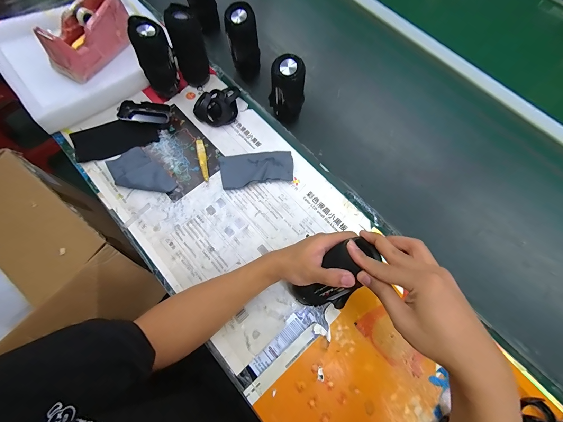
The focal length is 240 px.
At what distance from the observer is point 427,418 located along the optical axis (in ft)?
1.285

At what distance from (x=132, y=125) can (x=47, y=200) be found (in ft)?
0.822

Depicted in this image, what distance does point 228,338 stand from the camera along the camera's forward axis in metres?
0.420

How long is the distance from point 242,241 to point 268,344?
186 millimetres

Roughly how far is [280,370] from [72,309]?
17.98 inches

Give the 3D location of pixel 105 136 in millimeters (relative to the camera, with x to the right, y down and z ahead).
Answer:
(-388, -164, 539)

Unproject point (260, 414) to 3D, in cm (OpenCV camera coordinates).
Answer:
(-3.3, 31.9, 38.3)

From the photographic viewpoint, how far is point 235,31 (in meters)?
0.525

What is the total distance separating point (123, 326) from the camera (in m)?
0.358

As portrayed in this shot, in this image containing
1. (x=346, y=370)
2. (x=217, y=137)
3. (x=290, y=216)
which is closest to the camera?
(x=346, y=370)

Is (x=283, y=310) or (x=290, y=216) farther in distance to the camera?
(x=290, y=216)

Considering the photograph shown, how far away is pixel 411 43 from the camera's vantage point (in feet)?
2.515

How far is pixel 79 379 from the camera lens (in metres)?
0.263

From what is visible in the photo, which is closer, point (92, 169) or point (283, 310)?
point (283, 310)

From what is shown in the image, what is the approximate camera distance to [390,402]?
39.7cm

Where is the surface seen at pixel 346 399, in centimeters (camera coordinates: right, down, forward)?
(10.5, 30.4, 39.4)

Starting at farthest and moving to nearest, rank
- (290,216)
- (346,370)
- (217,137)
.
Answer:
1. (217,137)
2. (290,216)
3. (346,370)

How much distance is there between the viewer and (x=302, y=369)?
1.328 feet

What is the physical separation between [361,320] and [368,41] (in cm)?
82.2

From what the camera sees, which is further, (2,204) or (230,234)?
(2,204)

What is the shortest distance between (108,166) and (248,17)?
0.431 metres

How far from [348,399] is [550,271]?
0.465 meters

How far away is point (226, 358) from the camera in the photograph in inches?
16.11
